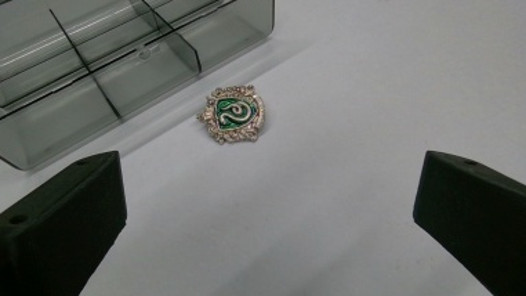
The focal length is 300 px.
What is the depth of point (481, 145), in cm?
15.9
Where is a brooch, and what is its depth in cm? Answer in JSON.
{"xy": [234, 114], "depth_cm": 17.4}
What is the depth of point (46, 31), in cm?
23.6
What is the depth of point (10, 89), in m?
0.19
